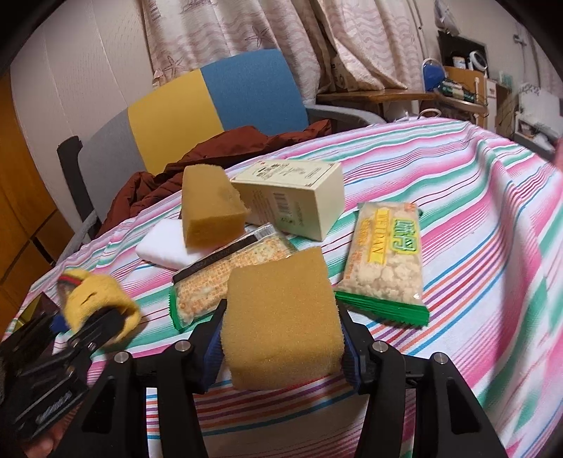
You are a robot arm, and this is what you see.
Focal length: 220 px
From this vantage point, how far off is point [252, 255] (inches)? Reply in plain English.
Looks like 6.2 in.
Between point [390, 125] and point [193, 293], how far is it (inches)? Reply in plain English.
Around 19.1 in.
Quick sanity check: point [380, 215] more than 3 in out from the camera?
yes
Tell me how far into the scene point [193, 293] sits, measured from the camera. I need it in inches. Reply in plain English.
Maybe 5.6 in.
